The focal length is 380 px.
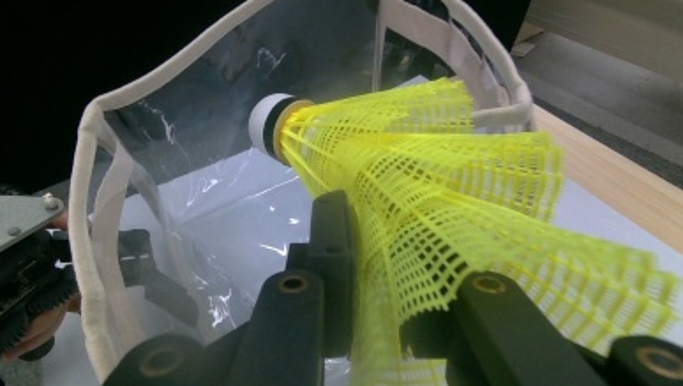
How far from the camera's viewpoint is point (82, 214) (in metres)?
0.176

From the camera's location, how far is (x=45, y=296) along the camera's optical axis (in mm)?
213

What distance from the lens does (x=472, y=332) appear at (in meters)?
0.065

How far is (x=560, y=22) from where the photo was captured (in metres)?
1.399

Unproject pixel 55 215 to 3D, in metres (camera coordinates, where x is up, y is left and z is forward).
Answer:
(-0.011, 0.140, 0.182)

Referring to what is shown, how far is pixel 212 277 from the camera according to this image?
1.093ft

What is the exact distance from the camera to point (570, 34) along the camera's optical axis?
1398 millimetres

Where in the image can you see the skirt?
(452, 226)

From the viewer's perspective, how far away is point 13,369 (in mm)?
276

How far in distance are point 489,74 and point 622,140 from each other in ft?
4.897

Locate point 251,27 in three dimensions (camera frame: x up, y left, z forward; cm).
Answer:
(11.8, 6.4, 27.3)

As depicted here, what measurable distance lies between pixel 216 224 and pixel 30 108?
0.589 metres

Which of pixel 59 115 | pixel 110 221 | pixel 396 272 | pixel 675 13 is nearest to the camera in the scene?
pixel 396 272

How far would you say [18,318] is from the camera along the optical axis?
20.0 centimetres

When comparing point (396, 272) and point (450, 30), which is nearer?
point (396, 272)

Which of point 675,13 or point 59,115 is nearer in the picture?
point 59,115

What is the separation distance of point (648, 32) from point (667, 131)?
401mm

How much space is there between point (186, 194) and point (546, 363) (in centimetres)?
40.2
